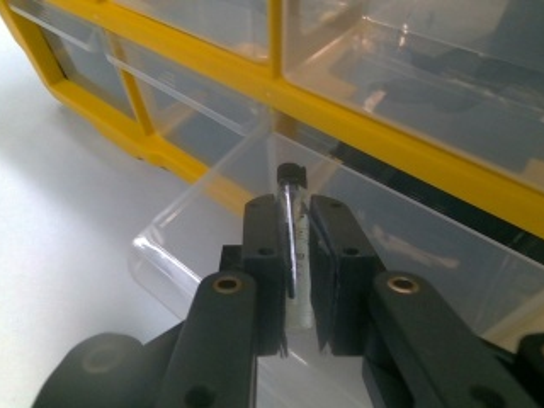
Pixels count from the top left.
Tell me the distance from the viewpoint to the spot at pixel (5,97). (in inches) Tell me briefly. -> The depth of the spot at pixel (5,97) is 13.6 inches.
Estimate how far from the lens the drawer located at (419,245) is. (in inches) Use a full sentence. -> The distance from the camera to the drawer located at (419,245) is 5.2 inches.
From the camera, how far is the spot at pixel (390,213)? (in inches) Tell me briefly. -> The spot at pixel (390,213) sits 5.2 inches from the camera.
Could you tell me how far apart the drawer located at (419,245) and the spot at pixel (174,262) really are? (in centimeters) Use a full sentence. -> The drawer located at (419,245) and the spot at pixel (174,262) sit about 8.4 centimeters from each other.
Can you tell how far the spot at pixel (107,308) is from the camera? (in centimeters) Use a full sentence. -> From the viewpoint of this photo, the spot at pixel (107,308) is 21.5 centimeters away.
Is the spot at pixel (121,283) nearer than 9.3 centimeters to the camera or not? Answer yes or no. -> no
